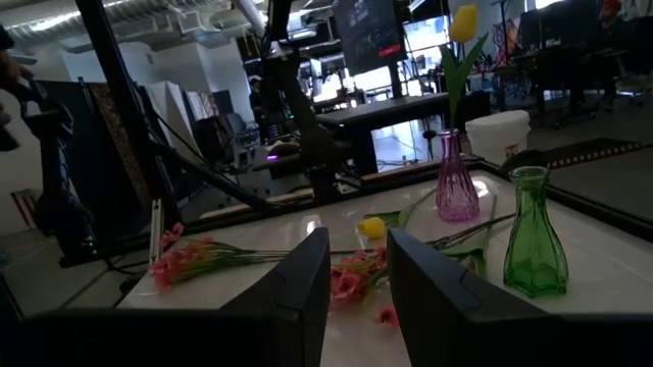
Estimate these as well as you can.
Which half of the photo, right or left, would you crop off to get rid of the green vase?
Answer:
Right.
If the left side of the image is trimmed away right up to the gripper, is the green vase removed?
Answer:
No.
